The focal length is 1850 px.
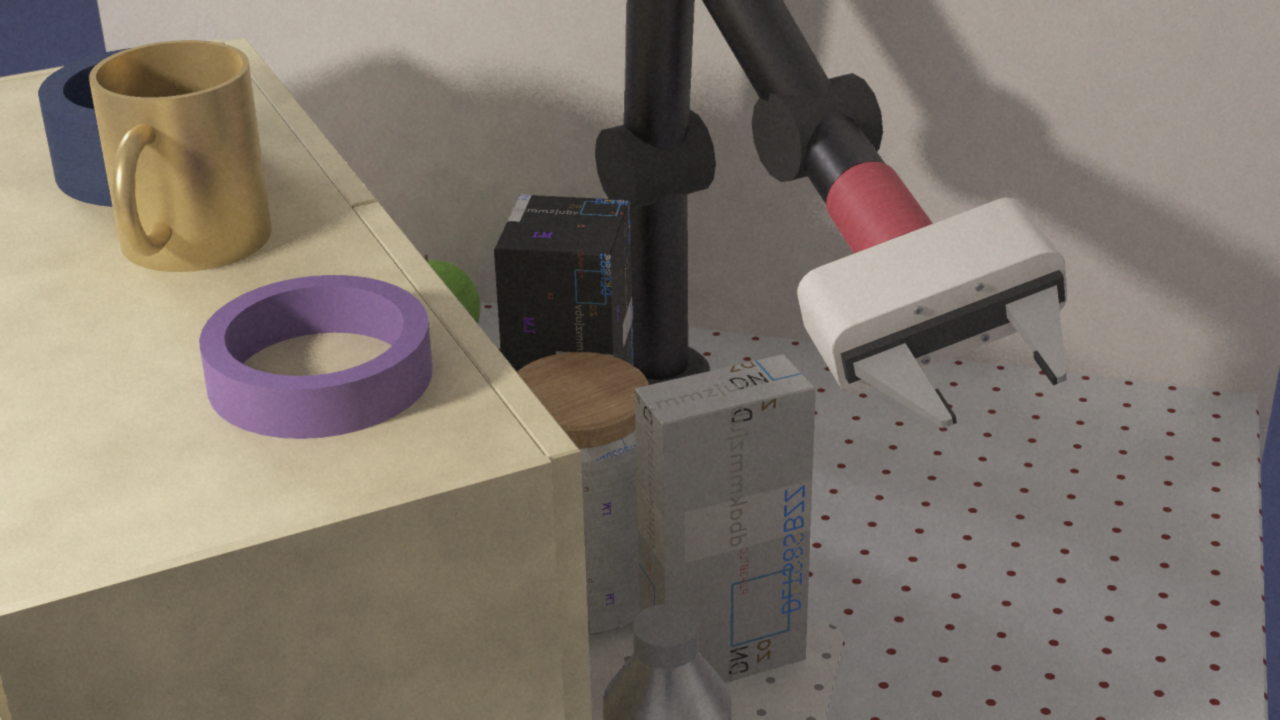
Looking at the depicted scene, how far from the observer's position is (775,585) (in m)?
1.006

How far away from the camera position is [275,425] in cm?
76.0

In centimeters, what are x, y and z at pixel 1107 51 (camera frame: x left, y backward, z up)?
(-29.8, -118.2, 19.7)

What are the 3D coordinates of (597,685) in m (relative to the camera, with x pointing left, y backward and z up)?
(0.024, -1.029, -0.181)

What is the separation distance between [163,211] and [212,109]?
0.056 metres

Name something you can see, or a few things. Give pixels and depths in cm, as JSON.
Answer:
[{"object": "mug", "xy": [182, 154], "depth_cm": 85.8}, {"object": "box", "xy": [729, 509], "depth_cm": 96.7}]

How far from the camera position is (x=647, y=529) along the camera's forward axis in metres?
0.983

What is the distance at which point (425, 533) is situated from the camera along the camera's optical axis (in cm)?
73.3

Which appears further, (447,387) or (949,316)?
(949,316)

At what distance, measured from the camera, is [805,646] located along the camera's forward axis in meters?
1.038

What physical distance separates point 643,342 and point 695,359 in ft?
0.165

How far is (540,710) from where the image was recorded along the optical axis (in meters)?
0.806

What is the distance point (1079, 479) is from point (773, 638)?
28.0 centimetres

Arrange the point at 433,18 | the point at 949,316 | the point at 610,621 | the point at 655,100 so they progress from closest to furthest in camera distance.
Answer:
the point at 949,316 → the point at 610,621 → the point at 655,100 → the point at 433,18

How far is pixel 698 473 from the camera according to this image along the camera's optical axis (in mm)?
947

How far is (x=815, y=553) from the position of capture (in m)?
1.132

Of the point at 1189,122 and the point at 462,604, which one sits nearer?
the point at 462,604

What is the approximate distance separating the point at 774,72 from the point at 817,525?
28.4 cm
